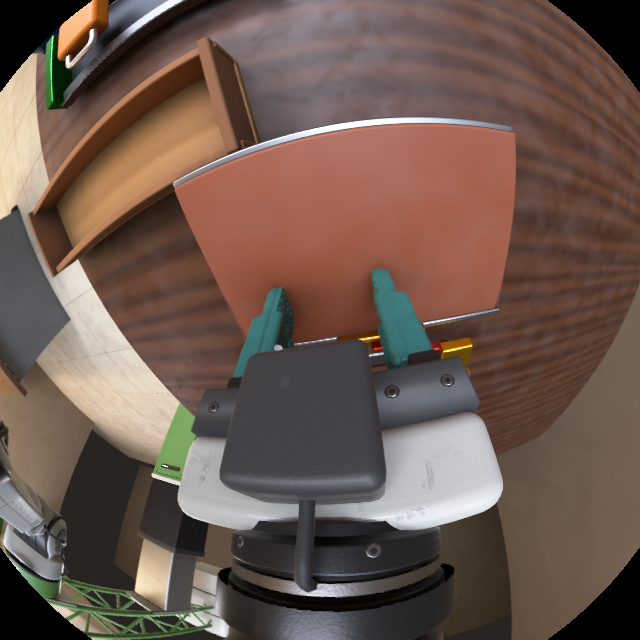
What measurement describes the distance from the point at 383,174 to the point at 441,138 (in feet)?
0.134

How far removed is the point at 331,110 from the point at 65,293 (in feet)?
8.032

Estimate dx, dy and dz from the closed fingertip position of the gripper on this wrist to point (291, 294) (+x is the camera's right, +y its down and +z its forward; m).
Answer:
(-0.026, -0.001, 0.000)

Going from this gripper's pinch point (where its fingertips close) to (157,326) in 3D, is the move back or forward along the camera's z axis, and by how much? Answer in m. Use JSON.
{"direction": "forward", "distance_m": 0.101}

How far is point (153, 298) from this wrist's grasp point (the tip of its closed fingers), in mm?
218

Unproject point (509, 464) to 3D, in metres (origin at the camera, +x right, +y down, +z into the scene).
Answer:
(1.591, 1.214, 1.265)

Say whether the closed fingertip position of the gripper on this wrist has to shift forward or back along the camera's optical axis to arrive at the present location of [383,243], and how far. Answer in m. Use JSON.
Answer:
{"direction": "back", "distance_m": 0.025}

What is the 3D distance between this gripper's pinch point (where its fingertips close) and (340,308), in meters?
0.014

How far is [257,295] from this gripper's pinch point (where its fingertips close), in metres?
0.050

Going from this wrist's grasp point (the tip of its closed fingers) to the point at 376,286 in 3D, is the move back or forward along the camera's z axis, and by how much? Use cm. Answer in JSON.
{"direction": "back", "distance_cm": 2.7}

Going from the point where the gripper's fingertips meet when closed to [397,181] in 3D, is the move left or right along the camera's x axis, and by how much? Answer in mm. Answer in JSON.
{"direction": "right", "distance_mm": 34}

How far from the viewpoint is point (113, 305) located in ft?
0.784

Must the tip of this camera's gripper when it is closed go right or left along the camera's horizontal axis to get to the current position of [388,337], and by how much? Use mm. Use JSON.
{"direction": "right", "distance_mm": 22}

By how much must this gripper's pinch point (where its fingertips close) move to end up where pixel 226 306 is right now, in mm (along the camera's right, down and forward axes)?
(-106, 2, 81)

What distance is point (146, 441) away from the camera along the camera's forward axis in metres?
3.016

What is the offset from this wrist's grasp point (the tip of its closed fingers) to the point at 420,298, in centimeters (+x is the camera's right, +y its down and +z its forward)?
(6.5, 0.1, 0.1)

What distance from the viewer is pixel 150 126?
11.3 centimetres

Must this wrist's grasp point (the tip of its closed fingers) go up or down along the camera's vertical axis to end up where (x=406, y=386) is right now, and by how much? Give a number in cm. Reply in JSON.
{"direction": "down", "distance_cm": 3.6}

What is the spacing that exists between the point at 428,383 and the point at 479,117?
0.722 ft

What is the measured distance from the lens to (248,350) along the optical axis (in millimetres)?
110
